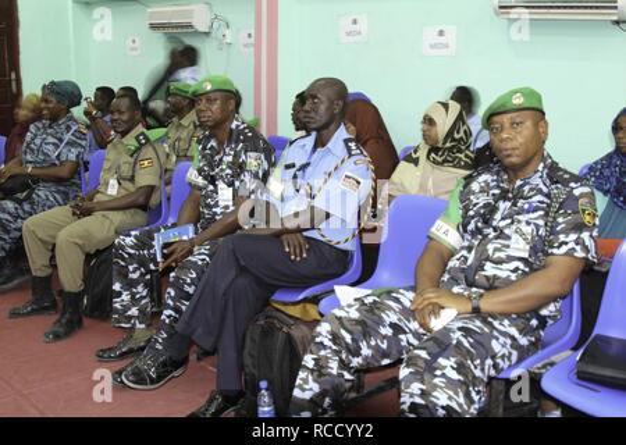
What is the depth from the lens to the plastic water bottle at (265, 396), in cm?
219.9
